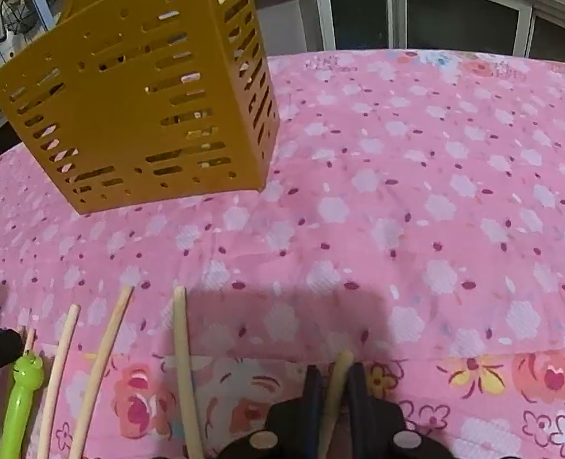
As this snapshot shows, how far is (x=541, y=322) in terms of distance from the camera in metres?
0.11

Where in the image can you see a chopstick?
(341, 369)

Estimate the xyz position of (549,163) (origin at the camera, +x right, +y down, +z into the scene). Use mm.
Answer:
(164, -50, 168)

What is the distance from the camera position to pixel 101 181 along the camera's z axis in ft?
0.67

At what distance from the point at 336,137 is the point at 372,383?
0.15 m

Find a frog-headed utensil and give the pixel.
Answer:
[21,410]

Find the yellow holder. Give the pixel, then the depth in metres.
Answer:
(146, 102), 0.158 metres

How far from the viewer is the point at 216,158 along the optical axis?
0.18m

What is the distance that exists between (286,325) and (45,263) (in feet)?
0.61

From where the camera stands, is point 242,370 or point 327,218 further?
point 327,218

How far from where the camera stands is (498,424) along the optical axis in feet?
0.30

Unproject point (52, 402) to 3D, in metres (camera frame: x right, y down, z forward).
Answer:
(-0.125, 0.082, 0.134)

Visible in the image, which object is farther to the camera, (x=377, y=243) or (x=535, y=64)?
(x=535, y=64)

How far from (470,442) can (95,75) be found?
0.23 metres

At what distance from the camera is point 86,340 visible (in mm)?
156

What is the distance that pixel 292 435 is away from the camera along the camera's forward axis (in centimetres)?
7.4

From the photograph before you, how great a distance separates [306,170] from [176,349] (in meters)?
0.12

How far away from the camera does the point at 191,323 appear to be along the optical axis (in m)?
0.15

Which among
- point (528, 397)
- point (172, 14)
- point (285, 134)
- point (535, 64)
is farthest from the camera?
point (535, 64)

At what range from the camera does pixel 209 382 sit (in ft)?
0.42
